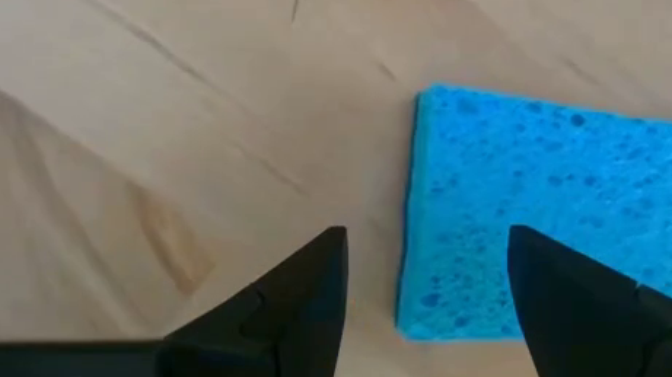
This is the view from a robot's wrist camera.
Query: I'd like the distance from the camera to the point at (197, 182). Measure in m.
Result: Somewhere near 0.12 m.
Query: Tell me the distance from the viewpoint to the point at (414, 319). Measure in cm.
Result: Somewhere near 11 cm.
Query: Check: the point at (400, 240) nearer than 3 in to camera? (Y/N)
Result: N
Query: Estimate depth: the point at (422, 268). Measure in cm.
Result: Estimated at 11 cm.
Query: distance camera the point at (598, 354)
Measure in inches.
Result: I'd estimate 3 in.
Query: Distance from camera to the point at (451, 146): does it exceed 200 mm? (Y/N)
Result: N
